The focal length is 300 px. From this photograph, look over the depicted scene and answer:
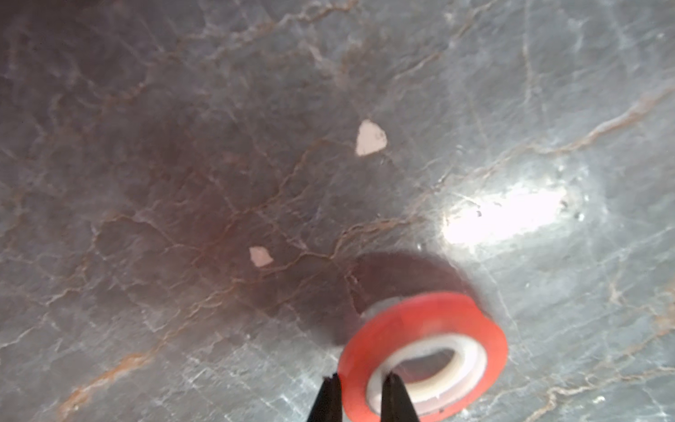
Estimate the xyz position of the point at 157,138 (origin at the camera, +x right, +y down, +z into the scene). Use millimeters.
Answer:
(-49, -18, 88)

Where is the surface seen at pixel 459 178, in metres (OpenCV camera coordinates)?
(0.034, -0.009, 0.083)

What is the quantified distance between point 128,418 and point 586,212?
18.3 centimetres

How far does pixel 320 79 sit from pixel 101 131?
6.1cm

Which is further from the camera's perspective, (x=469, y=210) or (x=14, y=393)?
(x=14, y=393)

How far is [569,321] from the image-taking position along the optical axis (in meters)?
0.096

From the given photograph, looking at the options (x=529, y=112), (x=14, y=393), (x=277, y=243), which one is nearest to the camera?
(x=529, y=112)

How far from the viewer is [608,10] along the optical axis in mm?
67

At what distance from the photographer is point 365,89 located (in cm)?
7.8

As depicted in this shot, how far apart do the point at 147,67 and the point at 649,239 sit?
14.7 cm

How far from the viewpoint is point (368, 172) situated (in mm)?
86

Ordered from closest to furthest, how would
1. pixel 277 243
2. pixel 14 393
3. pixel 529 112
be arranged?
pixel 529 112 < pixel 277 243 < pixel 14 393

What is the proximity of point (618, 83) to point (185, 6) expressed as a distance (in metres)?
0.107

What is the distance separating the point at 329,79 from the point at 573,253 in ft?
0.283

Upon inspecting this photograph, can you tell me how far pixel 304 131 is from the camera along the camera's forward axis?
0.274 ft

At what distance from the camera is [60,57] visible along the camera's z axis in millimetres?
83

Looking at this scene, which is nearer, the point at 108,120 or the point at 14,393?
the point at 108,120

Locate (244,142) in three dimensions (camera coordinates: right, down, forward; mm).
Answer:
(-25, -17, 86)

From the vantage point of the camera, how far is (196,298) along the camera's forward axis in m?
0.106

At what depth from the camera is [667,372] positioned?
100 millimetres

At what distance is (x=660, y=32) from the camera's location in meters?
0.067

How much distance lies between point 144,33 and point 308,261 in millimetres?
70

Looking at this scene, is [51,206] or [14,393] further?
[14,393]
